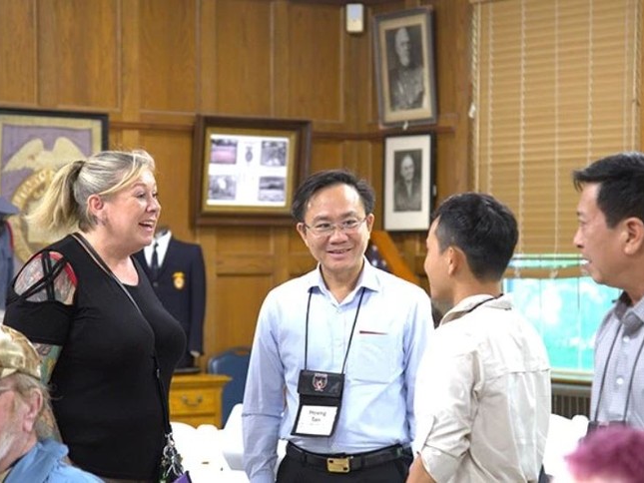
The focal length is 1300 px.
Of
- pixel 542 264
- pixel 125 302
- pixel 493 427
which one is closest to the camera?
pixel 493 427

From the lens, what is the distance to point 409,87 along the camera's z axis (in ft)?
29.3

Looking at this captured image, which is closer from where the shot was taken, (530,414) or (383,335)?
(530,414)

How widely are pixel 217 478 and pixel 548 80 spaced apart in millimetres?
4855

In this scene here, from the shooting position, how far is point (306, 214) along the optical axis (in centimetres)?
378

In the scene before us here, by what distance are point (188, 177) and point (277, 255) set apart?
850 mm

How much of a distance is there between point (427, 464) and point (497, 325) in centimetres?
34

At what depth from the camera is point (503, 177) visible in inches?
330

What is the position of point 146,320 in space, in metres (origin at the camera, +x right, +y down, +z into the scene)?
(-0.47, 0.21, 3.52)

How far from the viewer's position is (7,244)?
790 centimetres

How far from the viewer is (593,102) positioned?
791 cm

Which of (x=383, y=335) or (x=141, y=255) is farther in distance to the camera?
(x=141, y=255)

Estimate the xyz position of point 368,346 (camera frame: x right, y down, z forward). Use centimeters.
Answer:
(13, 30, 367)

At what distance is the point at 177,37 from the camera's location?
8.84m

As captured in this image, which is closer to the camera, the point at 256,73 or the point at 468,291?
the point at 468,291

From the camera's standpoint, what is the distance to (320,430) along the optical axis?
3.60 meters

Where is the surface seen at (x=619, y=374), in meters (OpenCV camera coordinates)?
(0.56, 0.25, 2.45)

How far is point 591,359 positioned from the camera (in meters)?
7.85

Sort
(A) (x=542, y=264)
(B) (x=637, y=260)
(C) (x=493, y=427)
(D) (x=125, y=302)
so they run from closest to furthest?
(B) (x=637, y=260) < (C) (x=493, y=427) < (D) (x=125, y=302) < (A) (x=542, y=264)

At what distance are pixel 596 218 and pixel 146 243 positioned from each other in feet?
5.14

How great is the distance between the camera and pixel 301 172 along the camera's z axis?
9.09 metres

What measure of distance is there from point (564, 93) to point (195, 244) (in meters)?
2.57

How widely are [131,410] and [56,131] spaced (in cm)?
520
